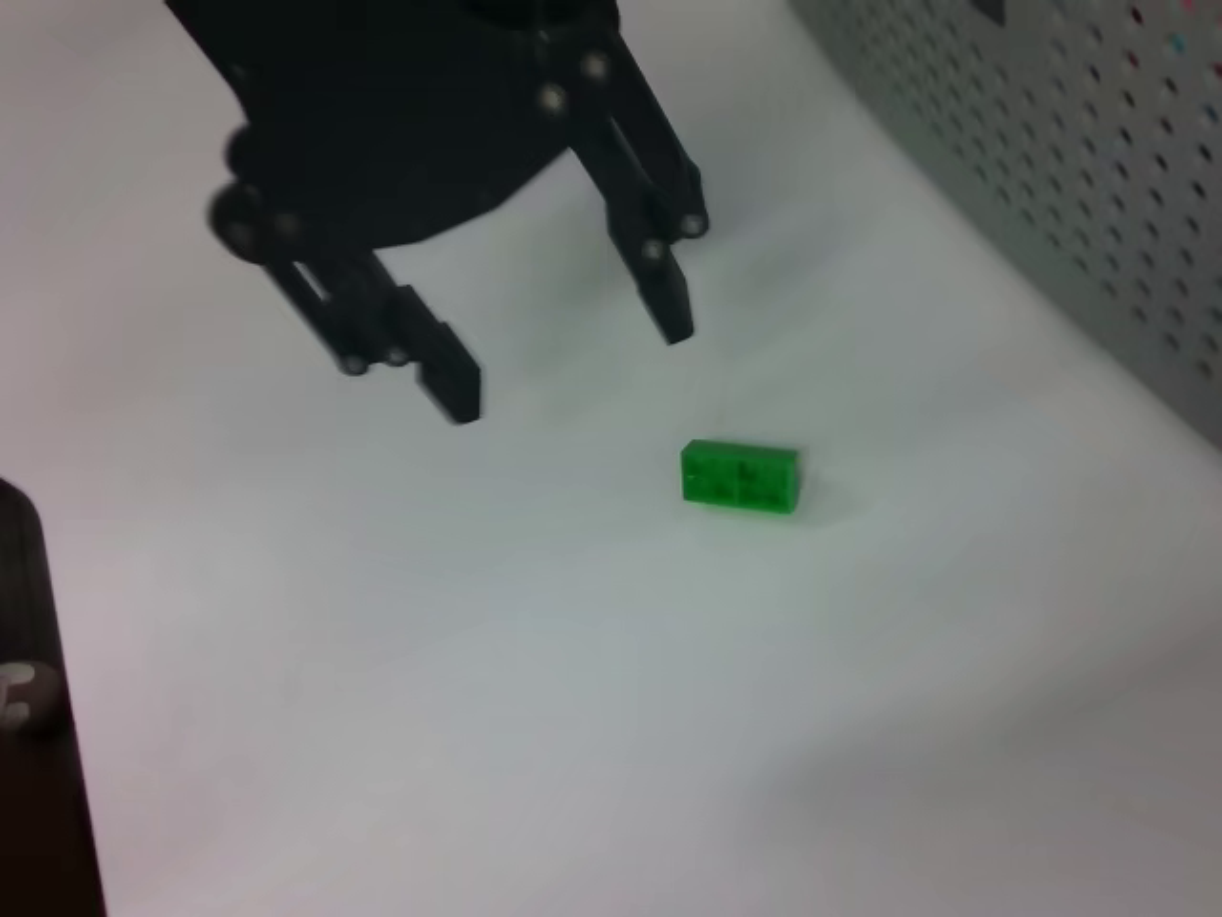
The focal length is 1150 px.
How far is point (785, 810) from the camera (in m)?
0.28
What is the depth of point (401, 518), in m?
0.36
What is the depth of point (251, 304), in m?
0.43
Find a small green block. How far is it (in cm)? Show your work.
Position in the image: (722, 472)
Endpoints: (682, 471), (798, 483)
Size in the image = √((798 - 682)² + (483 - 471)²) = 117 px
True size ≈ 3.3 cm
Depth = focal length · true size / size in the image = 1150 · 3.3 / 117 = 32.4 cm
